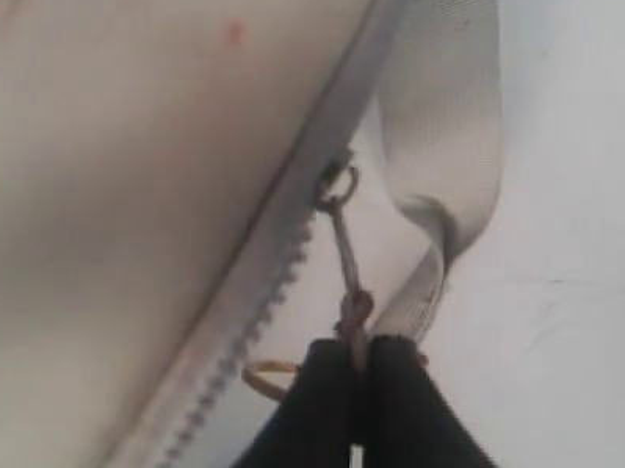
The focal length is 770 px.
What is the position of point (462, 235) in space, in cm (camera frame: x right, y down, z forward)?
(5.3, 0.1, 27.0)

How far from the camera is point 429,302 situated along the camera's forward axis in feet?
0.88

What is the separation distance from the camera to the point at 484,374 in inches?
10.87

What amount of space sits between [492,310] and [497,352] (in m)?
0.01

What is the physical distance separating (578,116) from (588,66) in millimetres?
20

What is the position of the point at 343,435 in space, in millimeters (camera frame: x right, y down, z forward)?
(4, 23, 91)

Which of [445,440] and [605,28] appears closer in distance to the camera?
[445,440]

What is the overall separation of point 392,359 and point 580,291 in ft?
0.68

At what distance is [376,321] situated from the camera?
0.26 meters

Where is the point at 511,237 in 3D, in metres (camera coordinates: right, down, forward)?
(0.073, 0.001, 0.279)

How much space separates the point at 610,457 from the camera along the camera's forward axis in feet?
0.99

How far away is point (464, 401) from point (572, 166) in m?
0.10

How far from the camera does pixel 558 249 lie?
28.8 cm

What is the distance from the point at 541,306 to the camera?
0.28m

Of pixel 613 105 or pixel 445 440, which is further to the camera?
pixel 613 105

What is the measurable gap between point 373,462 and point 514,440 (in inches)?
7.85

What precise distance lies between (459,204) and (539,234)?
0.04m

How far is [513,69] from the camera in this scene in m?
0.28

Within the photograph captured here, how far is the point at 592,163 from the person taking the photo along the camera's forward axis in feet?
0.96

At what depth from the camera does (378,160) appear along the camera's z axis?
255 mm

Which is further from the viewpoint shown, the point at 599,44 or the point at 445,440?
the point at 599,44
